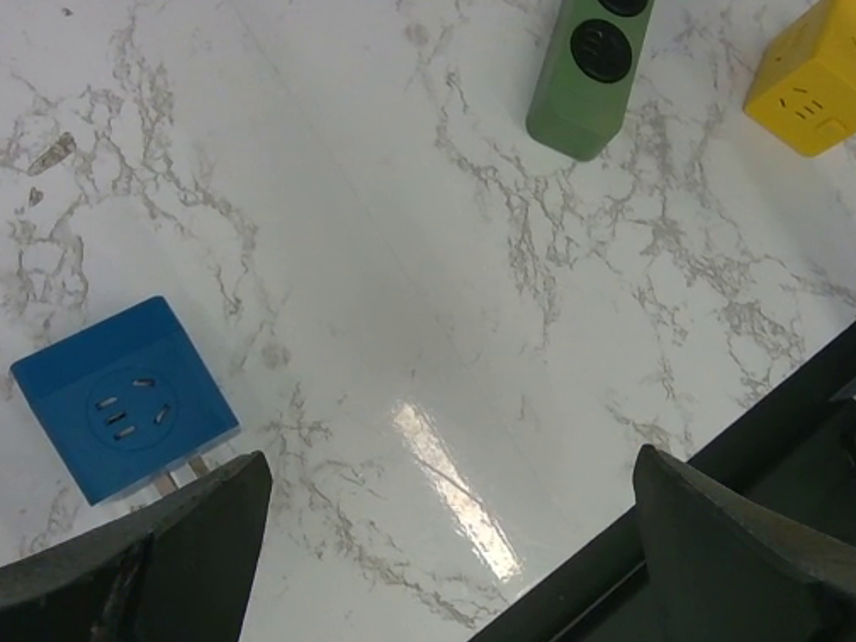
<question>After rotating the image a quarter turn to the right, would the blue cube plug sit below or above the green power strip?
A. below B. above</question>
<answer>B.</answer>
<question>Which direction should the green power strip be pushed, toward the camera or away from the camera, so it ends up the same distance from the lens as the blue cube plug?
A. away from the camera B. toward the camera</question>
<answer>B.</answer>
<question>Switching this landscape shot to portrait by rotating it 90 degrees to the left, is the green power strip below or above the blue cube plug?
A. below B. above</question>
<answer>B.</answer>
<question>When painting this scene from back to front, would the blue cube plug be painted before the green power strip?
A. no B. yes</question>
<answer>A.</answer>
